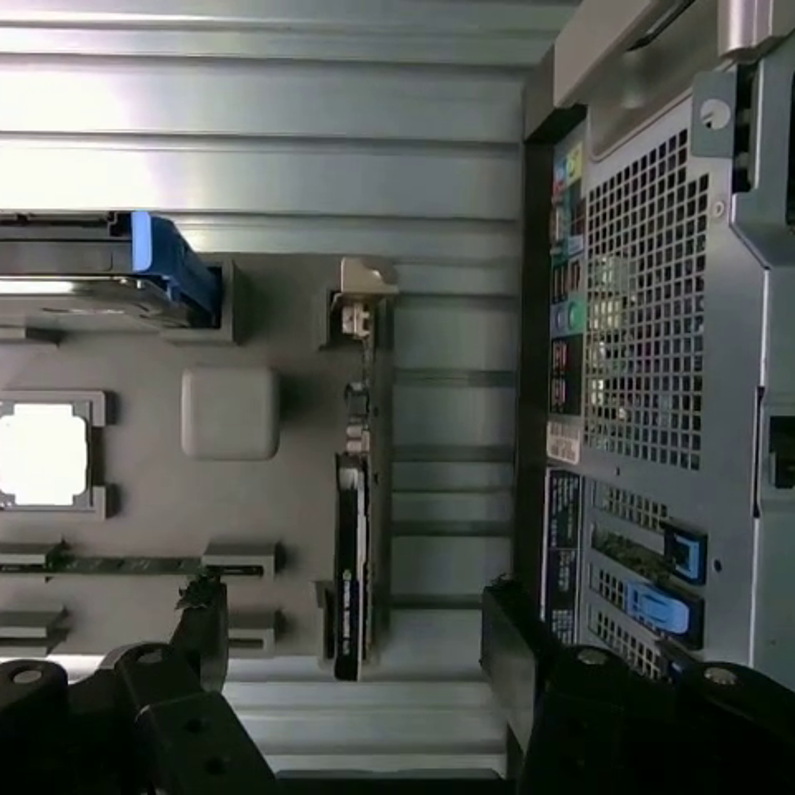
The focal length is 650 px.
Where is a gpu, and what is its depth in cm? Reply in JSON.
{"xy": [353, 514], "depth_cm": 26.1}
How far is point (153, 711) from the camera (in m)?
0.09
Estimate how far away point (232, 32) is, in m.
0.33
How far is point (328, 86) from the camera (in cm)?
33.3
